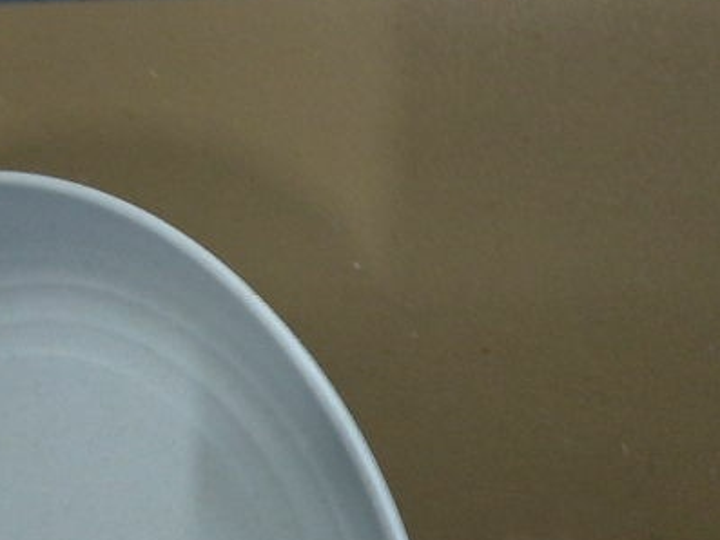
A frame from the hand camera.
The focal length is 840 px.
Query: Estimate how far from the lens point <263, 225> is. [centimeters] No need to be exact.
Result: 22 cm
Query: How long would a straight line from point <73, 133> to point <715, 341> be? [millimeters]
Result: 174 mm
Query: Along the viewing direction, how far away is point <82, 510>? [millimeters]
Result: 205 mm
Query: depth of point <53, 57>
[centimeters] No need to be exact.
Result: 23 cm
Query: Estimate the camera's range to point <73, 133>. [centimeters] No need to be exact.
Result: 23 cm
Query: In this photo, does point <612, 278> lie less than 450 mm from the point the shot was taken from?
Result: yes
